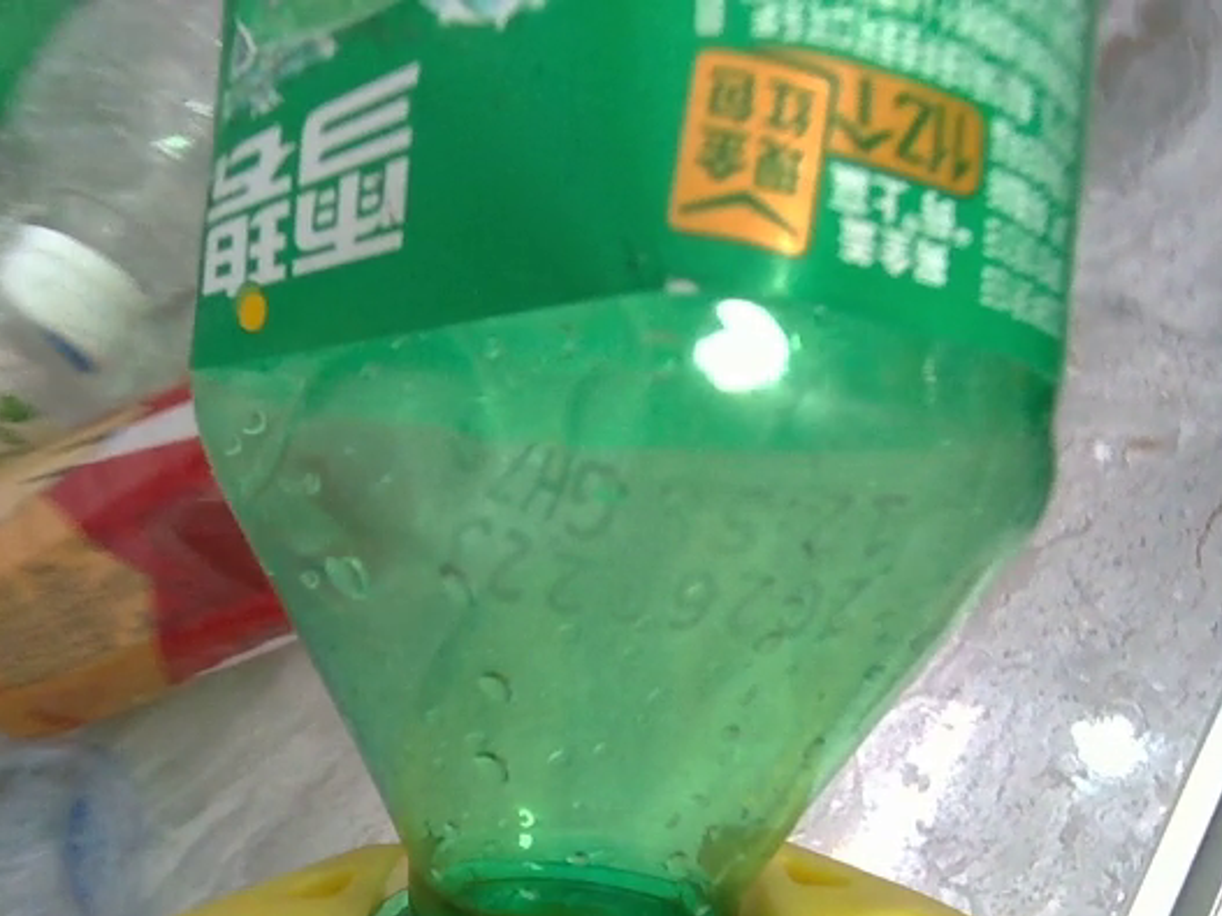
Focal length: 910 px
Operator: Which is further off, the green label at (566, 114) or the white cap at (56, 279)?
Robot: The white cap
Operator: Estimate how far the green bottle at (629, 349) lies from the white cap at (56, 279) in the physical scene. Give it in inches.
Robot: 8 inches
